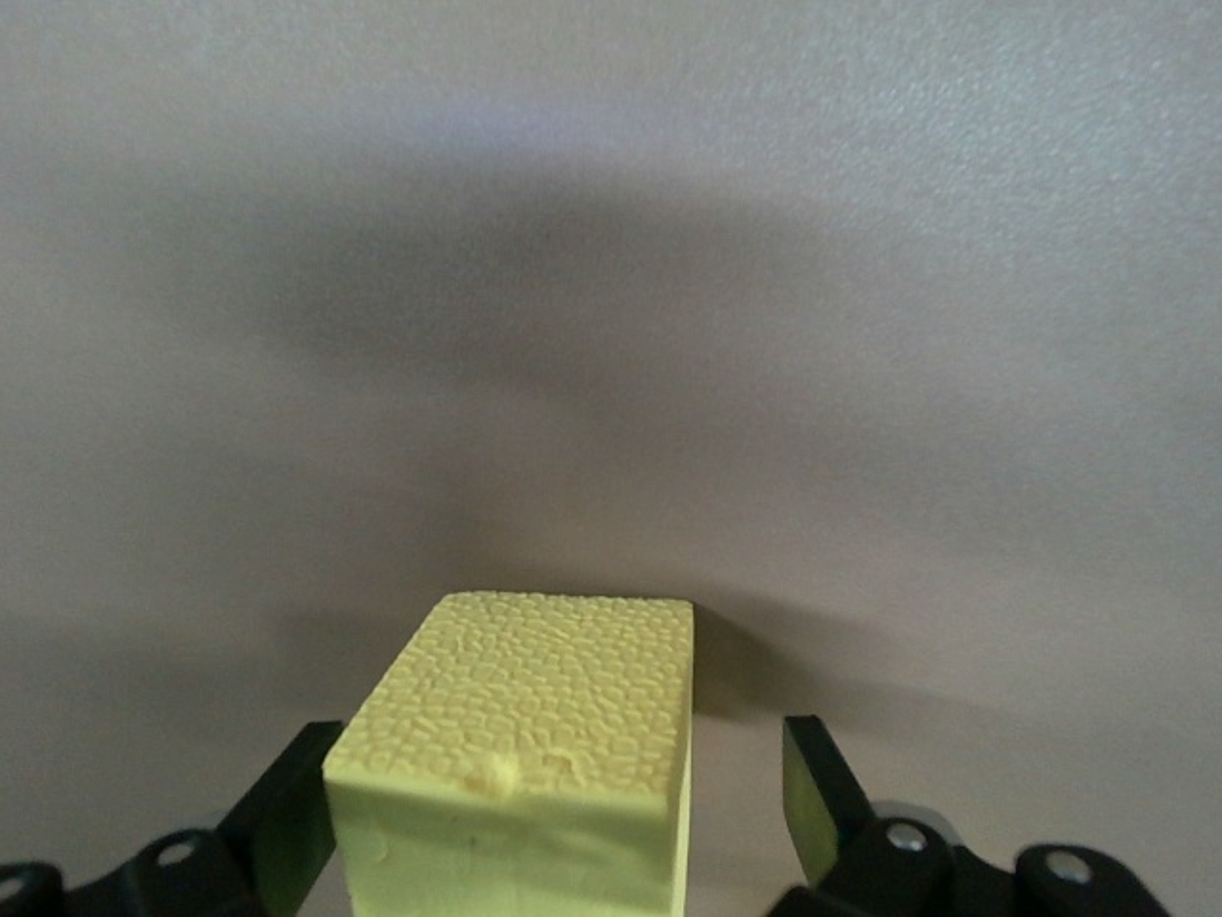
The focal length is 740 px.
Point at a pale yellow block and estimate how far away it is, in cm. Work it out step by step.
Location: (510, 772)
Edge pixels: (331, 754), (688, 754)
Apparent span = 688 - 331 = 357 px
True span: about 5.9 cm
Depth = focal length * true span / apparent span = 740 * 5.9 / 357 = 12.2 cm
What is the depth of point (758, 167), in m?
0.130
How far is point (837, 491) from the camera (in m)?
0.149
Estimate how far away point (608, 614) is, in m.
0.159
